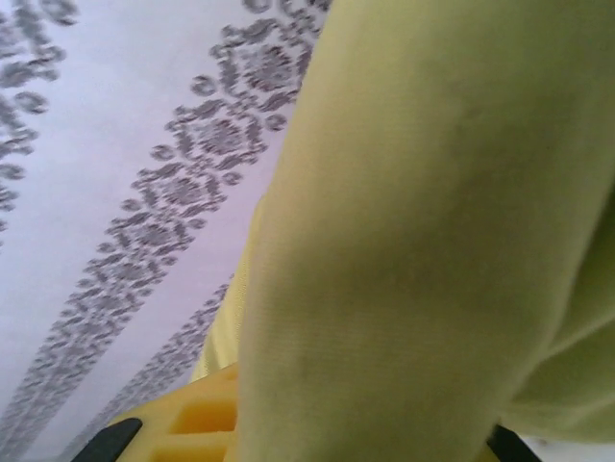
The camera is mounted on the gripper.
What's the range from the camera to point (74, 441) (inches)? ~27.4 inches
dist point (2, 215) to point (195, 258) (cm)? ~15.2 centimeters
